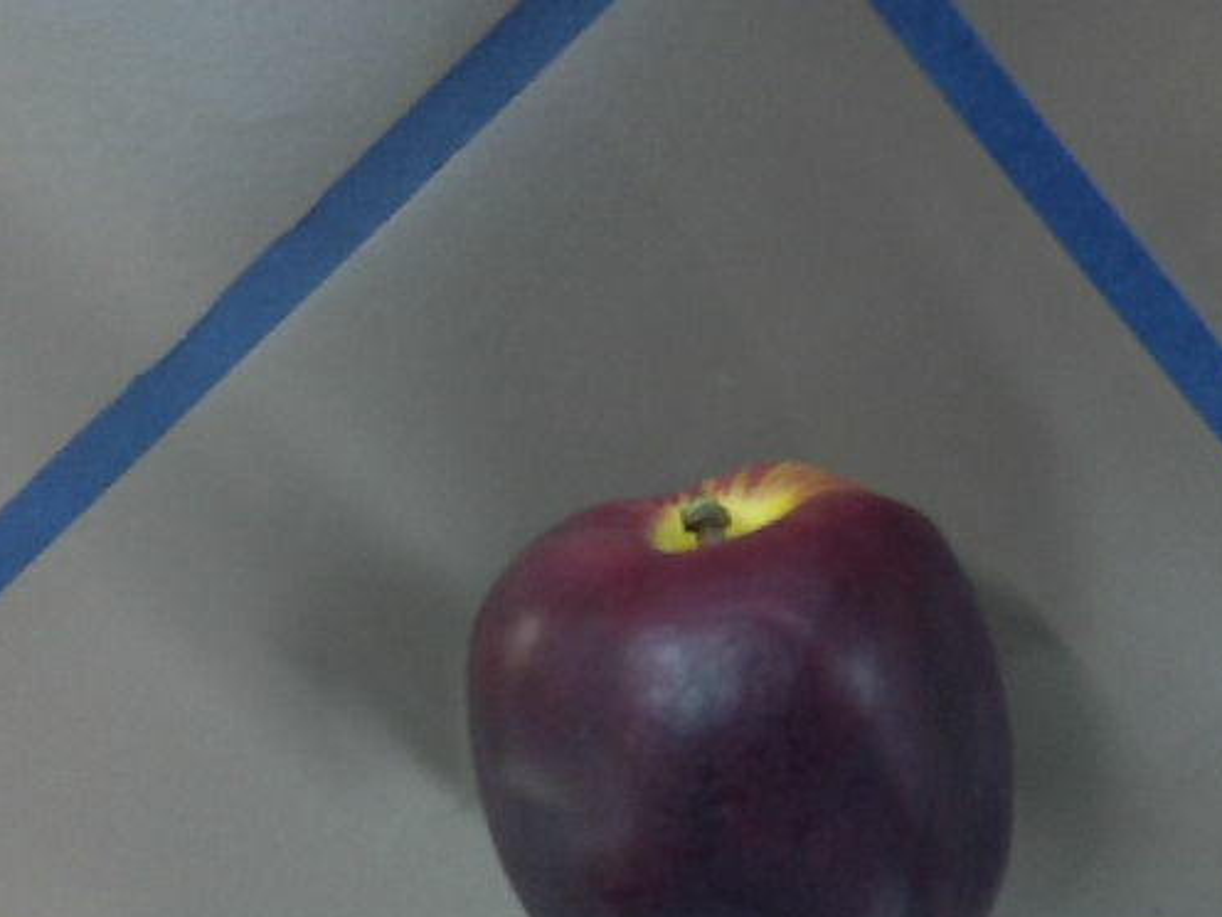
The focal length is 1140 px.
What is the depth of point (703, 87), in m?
0.179
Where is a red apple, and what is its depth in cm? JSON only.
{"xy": [742, 728], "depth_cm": 13.1}
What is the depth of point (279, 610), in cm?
19.3
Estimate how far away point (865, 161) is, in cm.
18.1
